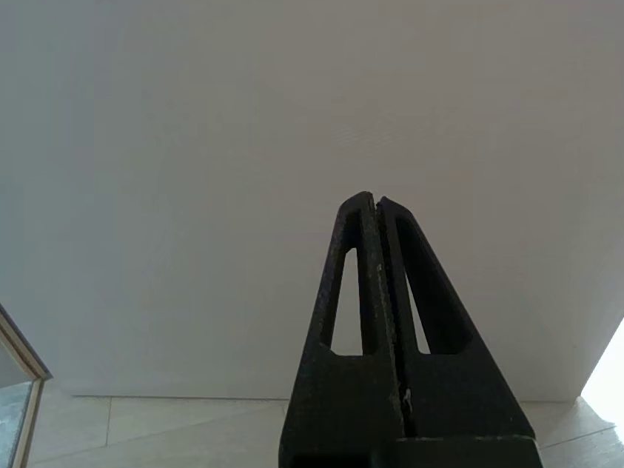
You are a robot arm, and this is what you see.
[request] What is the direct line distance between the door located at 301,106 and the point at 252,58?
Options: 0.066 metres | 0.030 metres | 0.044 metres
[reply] 0.066 metres
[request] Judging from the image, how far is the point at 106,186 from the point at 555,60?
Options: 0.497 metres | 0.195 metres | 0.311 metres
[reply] 0.497 metres
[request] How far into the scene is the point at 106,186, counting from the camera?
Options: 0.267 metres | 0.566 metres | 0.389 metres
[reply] 0.566 metres
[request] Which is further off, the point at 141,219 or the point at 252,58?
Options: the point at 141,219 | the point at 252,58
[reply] the point at 141,219
